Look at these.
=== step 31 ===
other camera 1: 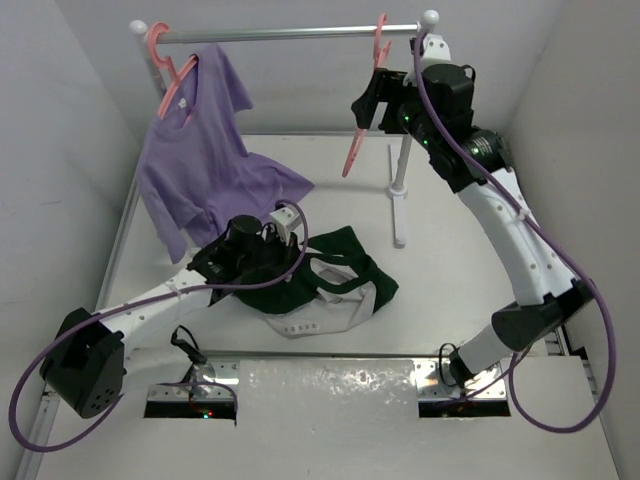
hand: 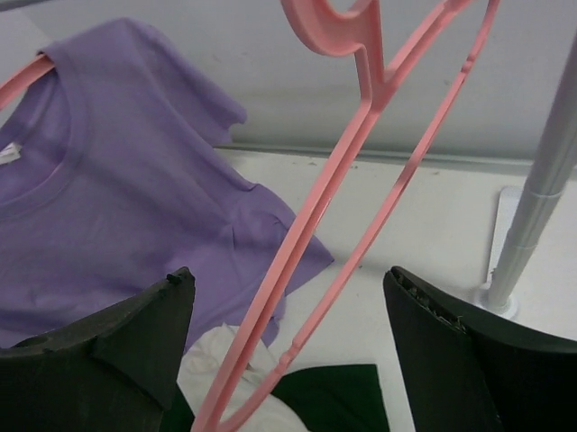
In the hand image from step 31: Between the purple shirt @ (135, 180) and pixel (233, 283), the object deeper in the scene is pixel (233, 283).
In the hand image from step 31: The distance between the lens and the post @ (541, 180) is 24 centimetres.
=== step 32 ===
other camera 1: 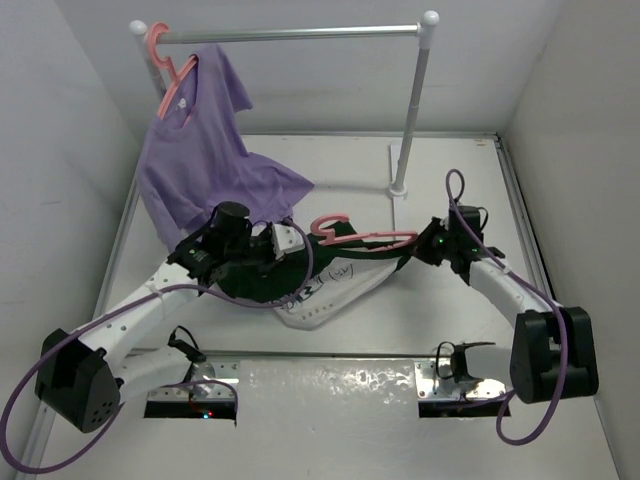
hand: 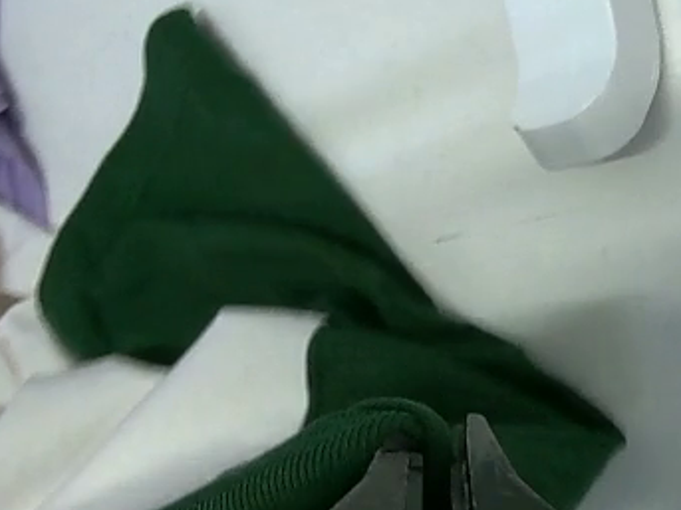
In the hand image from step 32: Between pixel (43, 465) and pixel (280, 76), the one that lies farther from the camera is pixel (43, 465).
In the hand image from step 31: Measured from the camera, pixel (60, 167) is 43 centimetres away.
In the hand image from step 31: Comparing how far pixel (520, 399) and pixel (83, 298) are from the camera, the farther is pixel (83, 298).
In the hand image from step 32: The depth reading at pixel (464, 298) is 23 centimetres.
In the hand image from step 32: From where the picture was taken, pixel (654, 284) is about 19 centimetres away.
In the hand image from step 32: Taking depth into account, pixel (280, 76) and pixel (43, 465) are 17 centimetres apart.
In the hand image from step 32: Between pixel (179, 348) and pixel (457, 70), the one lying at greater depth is pixel (179, 348).
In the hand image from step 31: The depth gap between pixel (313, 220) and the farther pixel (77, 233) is 31 centimetres.
